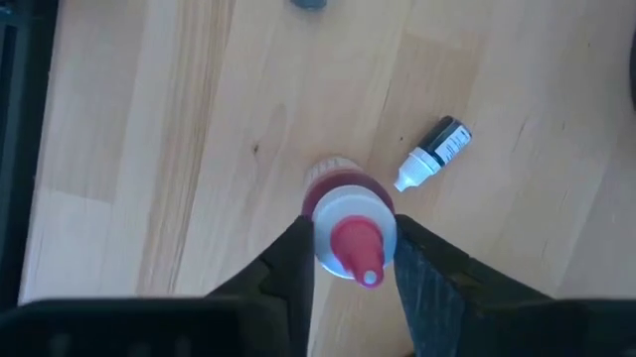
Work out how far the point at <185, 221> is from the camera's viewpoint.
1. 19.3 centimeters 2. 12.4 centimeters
1.
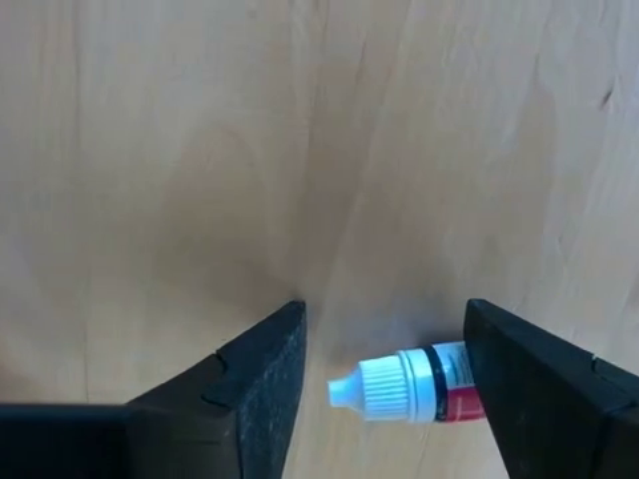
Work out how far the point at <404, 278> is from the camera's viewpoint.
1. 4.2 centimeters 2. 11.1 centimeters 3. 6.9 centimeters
2.
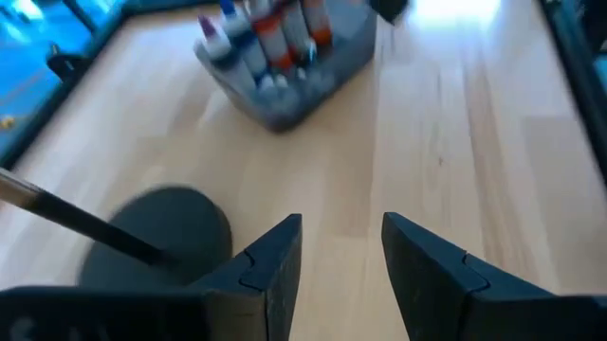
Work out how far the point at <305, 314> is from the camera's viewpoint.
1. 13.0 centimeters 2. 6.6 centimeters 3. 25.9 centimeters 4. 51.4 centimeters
3.
